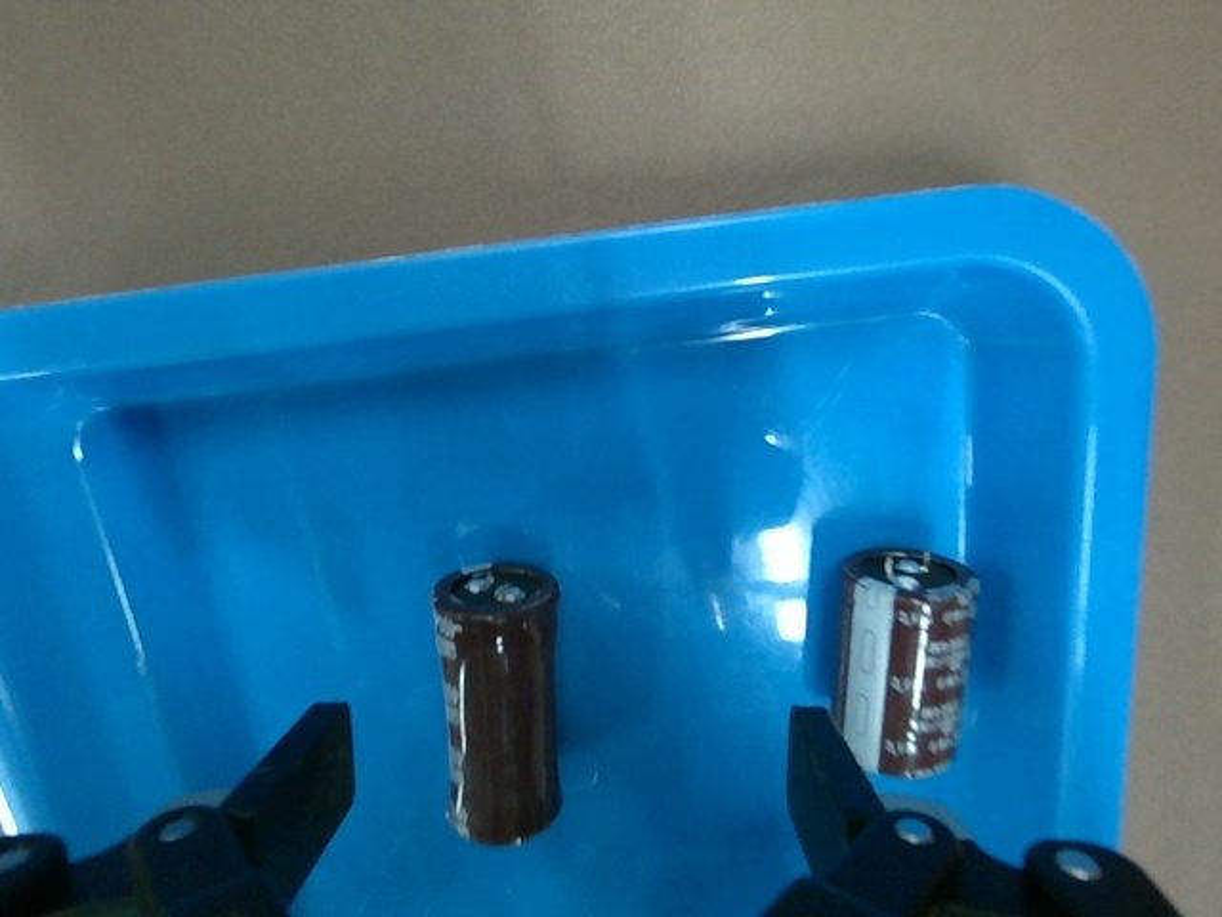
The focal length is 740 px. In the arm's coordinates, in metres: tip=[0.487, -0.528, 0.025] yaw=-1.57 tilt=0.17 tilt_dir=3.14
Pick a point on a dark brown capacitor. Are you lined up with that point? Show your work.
Dark brown capacitor: pixel (497, 703)
Where the gripper would land: (577, 676)
Offset right in the picture ≈ -0.016 m
Offset up in the picture ≈ 0.012 m (measured parallel to the ground, though from here the point appears below the landing spot)
Picture right, in the arm's axes = (cos(yaw), sin(yaw)) = (cos(-1.57), sin(-1.57)) = (0.001, -1.000)
Picture up, in the arm's axes = (-sin(yaw), cos(yaw)) = (1.000, 0.001)
Move = offset right × picture right + offset up × picture up = -0.016 × (0.001, -1.000) + 0.012 × (1.000, 0.001) = (0.012, 0.016) m
Target = tip + move = (0.487, -0.528) + (0.012, 0.016) = (0.499, -0.512) m
Length of the move = √(0.012² + 0.016²) = 0.02000 m
Lined up (within 0.02 m)? 0.02000 ≥ 0.02, so no
